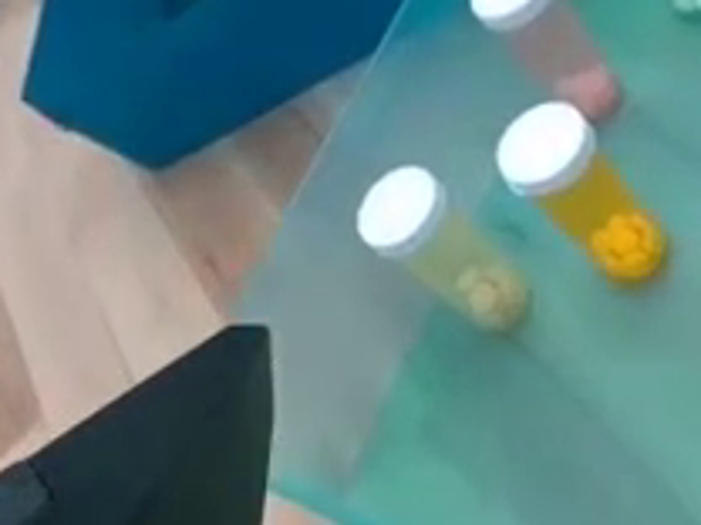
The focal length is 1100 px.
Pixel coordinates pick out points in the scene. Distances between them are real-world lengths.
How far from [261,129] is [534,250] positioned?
0.172m

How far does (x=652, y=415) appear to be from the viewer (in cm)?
30.4

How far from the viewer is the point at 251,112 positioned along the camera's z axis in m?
0.488

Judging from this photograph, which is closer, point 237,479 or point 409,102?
point 237,479

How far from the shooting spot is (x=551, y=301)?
13.53 inches

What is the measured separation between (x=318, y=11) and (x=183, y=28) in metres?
0.055

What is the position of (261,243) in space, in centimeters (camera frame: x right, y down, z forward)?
(-3.6, -0.8, 44.5)

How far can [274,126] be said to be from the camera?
1.579 ft

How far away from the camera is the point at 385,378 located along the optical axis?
0.365 meters

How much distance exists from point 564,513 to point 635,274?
0.072m

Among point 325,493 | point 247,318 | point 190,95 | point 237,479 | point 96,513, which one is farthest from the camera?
point 190,95

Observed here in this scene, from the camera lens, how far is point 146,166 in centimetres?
52.1

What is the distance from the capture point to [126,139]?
1.625 ft

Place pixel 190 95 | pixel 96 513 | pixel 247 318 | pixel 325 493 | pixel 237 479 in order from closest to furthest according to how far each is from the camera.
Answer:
pixel 96 513, pixel 237 479, pixel 247 318, pixel 325 493, pixel 190 95

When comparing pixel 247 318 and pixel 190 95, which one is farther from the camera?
pixel 190 95

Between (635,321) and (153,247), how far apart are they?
241mm

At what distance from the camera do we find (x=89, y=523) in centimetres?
6.9

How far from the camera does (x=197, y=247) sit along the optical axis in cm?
47.1

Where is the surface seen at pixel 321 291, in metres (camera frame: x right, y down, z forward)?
(-0.008, 0.008, 0.341)

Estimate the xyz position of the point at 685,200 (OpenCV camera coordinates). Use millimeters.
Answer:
(104, -19, 331)

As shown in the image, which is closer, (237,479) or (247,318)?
(237,479)

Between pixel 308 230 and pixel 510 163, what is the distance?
72mm

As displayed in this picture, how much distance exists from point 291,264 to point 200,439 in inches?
9.72
